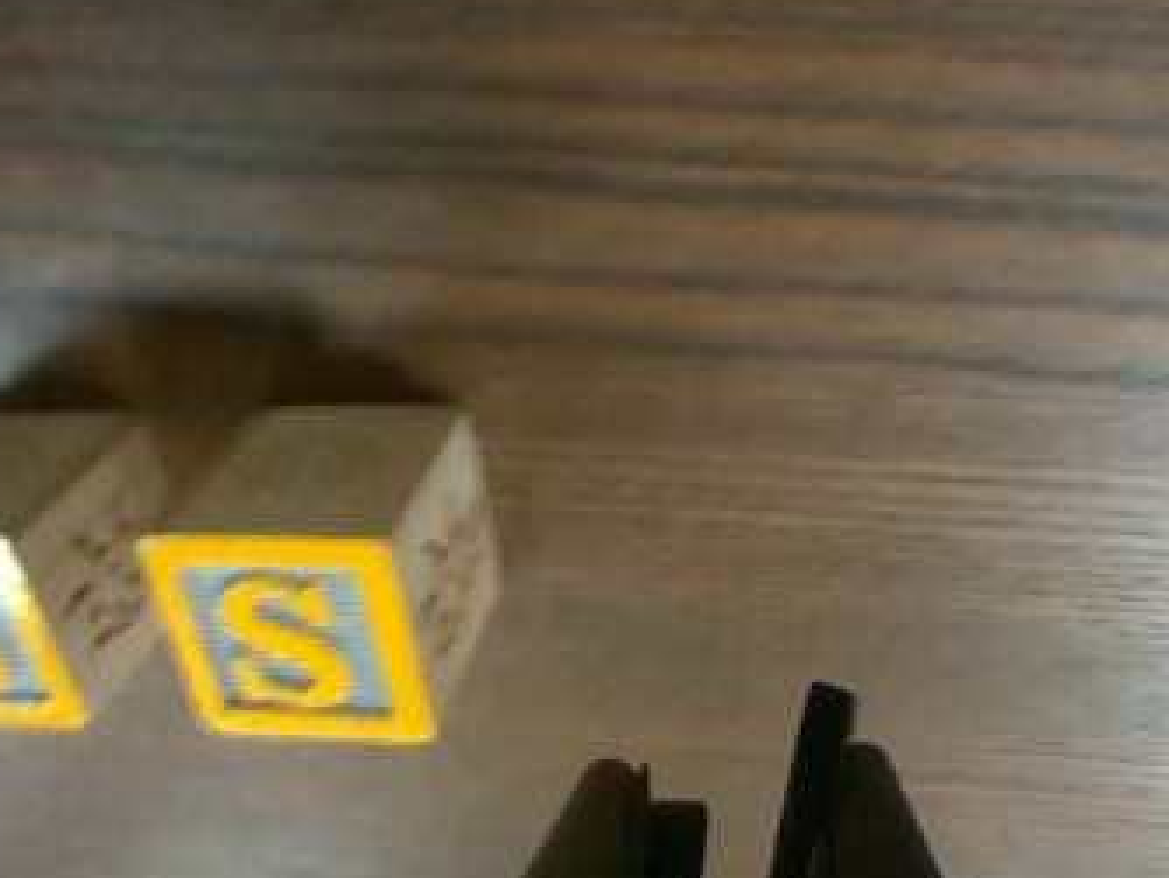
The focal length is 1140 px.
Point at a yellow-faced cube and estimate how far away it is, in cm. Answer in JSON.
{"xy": [327, 557], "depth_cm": 12.6}
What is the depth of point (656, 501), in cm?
15.4
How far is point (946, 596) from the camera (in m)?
0.155
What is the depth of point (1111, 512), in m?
0.145
